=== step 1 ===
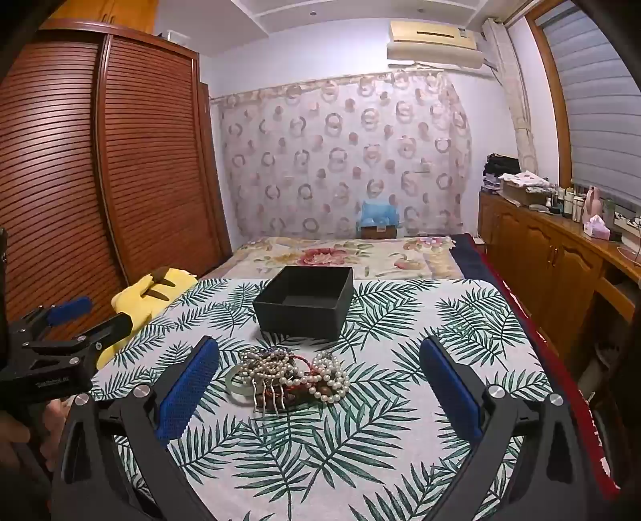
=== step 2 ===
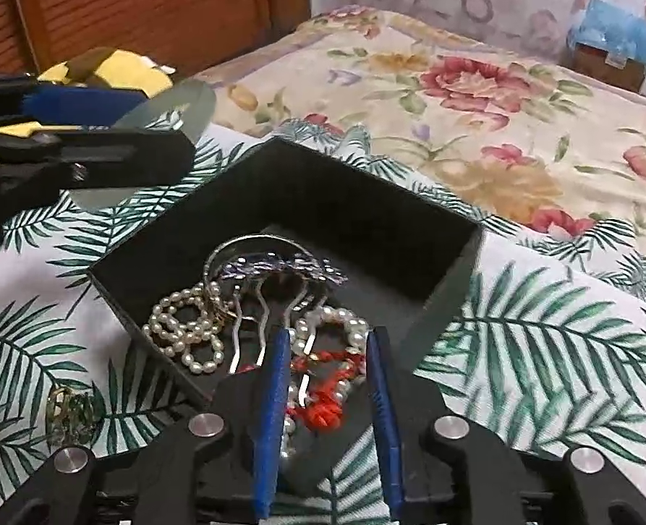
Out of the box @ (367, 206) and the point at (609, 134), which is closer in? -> the box @ (367, 206)
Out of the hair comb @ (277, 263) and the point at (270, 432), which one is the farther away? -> the hair comb @ (277, 263)
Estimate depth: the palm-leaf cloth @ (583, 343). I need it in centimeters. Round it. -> 20 centimetres
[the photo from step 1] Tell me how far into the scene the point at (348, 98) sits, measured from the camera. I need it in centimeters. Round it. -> 177 centimetres
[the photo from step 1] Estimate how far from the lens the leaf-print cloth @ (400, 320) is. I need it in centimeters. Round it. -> 36 centimetres
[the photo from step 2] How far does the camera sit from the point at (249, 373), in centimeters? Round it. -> 10 centimetres
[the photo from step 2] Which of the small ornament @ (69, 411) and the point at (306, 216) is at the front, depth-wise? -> the small ornament @ (69, 411)
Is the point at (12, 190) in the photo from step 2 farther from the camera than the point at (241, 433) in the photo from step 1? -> no
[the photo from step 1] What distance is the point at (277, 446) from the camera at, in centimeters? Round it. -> 20 centimetres
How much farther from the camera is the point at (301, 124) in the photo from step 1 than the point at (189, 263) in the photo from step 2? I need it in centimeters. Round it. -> 171 centimetres
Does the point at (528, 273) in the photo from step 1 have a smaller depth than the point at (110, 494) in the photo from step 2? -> no
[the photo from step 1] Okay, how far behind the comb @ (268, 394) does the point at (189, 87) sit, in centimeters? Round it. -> 77 centimetres
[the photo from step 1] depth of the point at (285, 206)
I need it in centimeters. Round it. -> 229 centimetres
